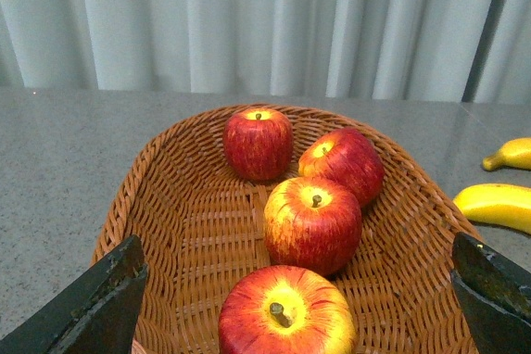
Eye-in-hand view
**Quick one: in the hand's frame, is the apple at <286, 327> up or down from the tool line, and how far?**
Down: 8.6 cm

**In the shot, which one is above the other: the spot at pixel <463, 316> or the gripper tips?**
The gripper tips

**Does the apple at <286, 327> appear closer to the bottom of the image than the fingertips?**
Yes

